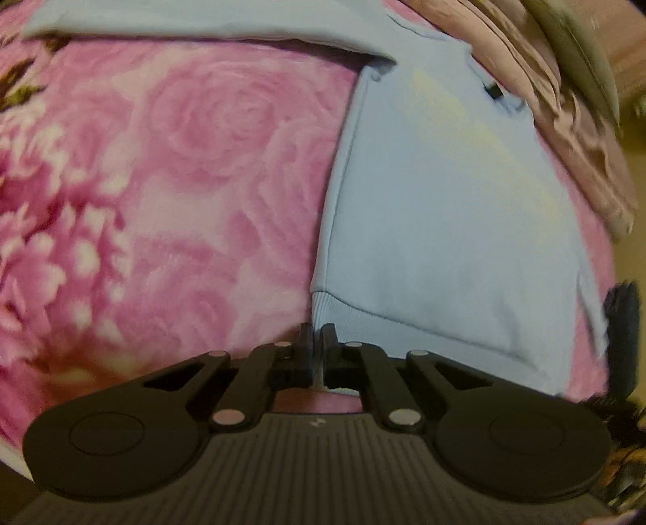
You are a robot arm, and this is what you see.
Q: please estimate depth for the pink rose-print blanket seen at [194, 161]
Answer in mm.
A: approx. 167 mm
Q: Checking: how far is the spot at [81, 231] from my camera right now, in mm?
A: approx. 128 mm
Q: how far away is the spot at [81, 231] from the pink rose-print blanket seen at [194, 161]
Answer in mm.
A: approx. 80 mm
Q: depth from camera for the spot at [318, 114]
Answer in mm.
A: approx. 221 mm
Q: what depth is the spot at [185, 278] at
Answer in mm.
A: approx. 148 mm
Q: Quick one: depth of the spot at [143, 271], in mm?
A: approx. 139 mm
Q: how far behind the spot at [93, 107], depth-wise, is the spot at [540, 136], in mm?
A: approx. 361 mm
Q: How far away from the viewer does the spot at [68, 290] sit, in mm?
A: approx. 118 mm
